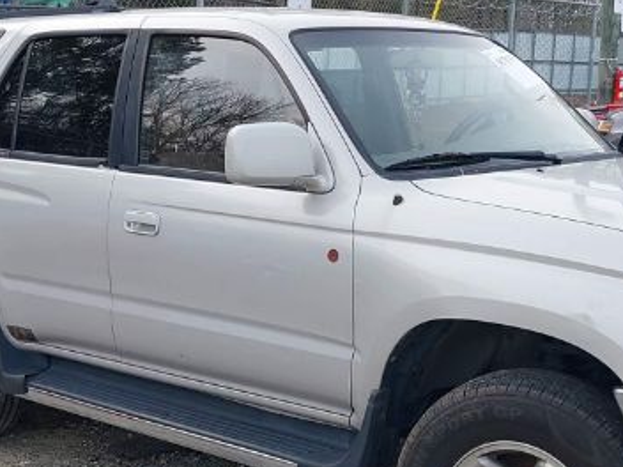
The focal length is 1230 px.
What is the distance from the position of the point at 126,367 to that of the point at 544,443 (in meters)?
1.92

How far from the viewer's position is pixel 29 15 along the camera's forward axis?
18.4 feet

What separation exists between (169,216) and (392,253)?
1.02 meters

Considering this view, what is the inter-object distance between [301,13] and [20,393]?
198 centimetres

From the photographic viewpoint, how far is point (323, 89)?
420cm

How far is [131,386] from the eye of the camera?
4779mm

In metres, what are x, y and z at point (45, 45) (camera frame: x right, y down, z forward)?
(-1.10, -0.78, 5.19)

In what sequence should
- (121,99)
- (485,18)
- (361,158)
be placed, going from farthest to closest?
(485,18) > (121,99) > (361,158)

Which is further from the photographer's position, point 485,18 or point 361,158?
point 485,18

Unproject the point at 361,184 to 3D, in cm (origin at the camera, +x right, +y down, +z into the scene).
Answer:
(16, -15, 396)

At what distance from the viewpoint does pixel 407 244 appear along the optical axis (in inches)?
148

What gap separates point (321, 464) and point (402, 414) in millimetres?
314

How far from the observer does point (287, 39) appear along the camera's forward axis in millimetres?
4369

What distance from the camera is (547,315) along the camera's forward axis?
11.3 feet

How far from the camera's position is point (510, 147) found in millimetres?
4472

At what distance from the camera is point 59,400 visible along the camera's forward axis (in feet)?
16.2

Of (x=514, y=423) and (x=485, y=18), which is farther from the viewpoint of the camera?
(x=485, y=18)

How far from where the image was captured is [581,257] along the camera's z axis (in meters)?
3.43

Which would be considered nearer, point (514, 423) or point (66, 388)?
point (514, 423)

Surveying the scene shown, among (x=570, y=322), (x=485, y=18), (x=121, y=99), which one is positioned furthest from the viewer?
(x=485, y=18)

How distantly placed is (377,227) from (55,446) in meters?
2.40

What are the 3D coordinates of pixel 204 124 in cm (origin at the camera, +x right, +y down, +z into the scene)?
(-39, -39, 452)

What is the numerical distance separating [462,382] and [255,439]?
0.77 m
